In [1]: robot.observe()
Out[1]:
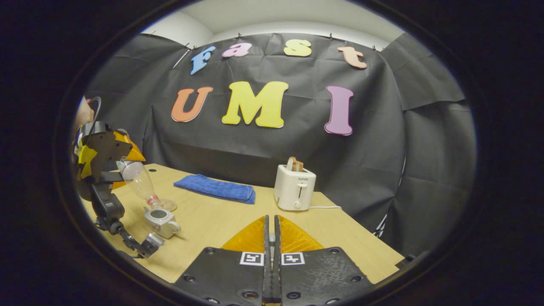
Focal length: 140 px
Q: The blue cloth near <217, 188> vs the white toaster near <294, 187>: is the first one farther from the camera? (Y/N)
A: Y.
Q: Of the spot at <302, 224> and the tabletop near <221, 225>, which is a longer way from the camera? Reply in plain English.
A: Between the spot at <302, 224> and the tabletop near <221, 225>, the more distant from the lens is the spot at <302, 224>.
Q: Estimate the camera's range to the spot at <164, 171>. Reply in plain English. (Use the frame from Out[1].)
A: The z-distance from the camera to the spot at <164, 171> is 26.2 in.
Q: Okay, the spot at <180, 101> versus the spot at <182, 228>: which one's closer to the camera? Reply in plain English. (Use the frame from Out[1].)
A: Comparing the spot at <180, 101> and the spot at <182, 228>, the smaller distance from the camera belongs to the spot at <182, 228>.
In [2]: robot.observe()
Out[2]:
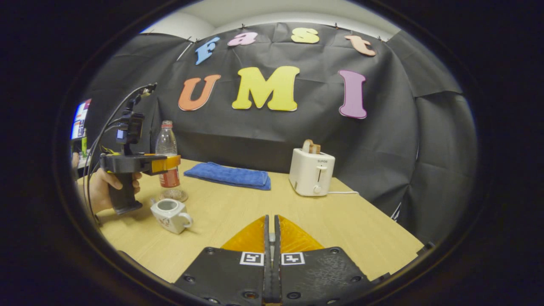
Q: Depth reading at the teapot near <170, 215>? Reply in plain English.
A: The distance from the camera to the teapot near <170, 215> is 6.2 in.
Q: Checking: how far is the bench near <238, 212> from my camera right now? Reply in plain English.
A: From the viewpoint of this photo, the bench near <238, 212> is 12.3 in away.
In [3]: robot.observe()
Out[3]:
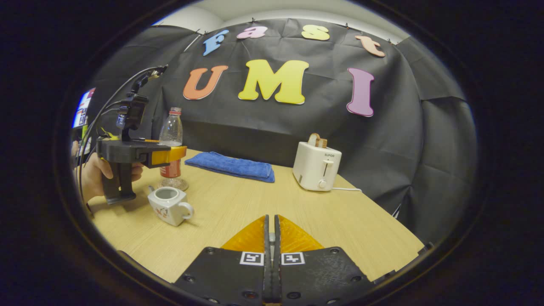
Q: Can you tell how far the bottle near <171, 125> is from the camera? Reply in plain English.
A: The estimated depth of the bottle near <171, 125> from the camera is 9.8 in.
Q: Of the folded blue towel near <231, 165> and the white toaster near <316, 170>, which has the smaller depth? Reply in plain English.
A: Comparing the folded blue towel near <231, 165> with the white toaster near <316, 170>, the nearer to the camera is the white toaster.
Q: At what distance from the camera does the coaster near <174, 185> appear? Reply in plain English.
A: Looking through the camera, the coaster near <174, 185> is about 11.6 in away.
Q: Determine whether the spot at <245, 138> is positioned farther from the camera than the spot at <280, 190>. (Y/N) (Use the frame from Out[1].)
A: Y.
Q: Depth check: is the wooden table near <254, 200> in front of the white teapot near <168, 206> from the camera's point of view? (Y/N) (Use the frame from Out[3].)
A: N.
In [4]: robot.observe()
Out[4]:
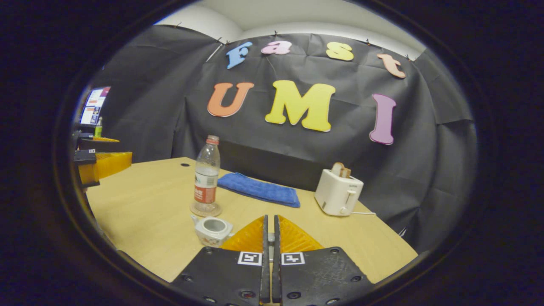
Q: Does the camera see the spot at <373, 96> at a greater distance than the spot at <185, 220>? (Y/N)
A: Y.
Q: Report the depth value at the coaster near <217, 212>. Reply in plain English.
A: Relative to the camera, the coaster near <217, 212> sits at a depth of 13.2 in.
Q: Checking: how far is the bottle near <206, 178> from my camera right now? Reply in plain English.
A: The distance from the camera to the bottle near <206, 178> is 11.6 in.
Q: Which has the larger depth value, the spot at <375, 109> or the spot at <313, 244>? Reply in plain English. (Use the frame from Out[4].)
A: Given the spot at <375, 109> and the spot at <313, 244>, the farther one from the lens is the spot at <375, 109>.
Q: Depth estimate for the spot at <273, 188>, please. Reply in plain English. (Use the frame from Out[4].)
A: The distance between the lens and the spot at <273, 188> is 23.9 in.
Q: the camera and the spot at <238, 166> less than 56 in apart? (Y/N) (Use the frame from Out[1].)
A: Y.
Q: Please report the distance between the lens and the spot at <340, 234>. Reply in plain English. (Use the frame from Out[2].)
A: The distance between the lens and the spot at <340, 234> is 9.0 in.
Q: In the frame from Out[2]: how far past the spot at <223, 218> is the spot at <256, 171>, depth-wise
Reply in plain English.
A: The depth of the spot at <256, 171> exceeds that of the spot at <223, 218> by 14.5 in.
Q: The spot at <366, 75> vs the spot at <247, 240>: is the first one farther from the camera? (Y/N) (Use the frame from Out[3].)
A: Y.
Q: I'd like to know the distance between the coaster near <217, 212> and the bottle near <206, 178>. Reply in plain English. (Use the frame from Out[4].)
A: The distance of the coaster near <217, 212> from the bottle near <206, 178> is about 5.0 in.
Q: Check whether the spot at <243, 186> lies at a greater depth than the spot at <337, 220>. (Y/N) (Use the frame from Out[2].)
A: Y.
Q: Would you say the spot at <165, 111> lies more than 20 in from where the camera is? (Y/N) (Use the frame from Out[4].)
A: Y.
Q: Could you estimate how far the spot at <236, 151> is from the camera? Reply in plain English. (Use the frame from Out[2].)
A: The spot at <236, 151> is at a depth of 28.4 in.
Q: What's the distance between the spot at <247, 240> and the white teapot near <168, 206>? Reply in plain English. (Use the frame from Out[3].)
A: The distance separating the spot at <247, 240> and the white teapot near <168, 206> is roughly 6.0 in.
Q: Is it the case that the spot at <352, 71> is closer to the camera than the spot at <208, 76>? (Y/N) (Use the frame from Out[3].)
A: Y.
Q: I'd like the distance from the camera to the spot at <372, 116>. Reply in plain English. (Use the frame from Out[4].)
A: Measured from the camera, the spot at <372, 116> is 21.7 in away.
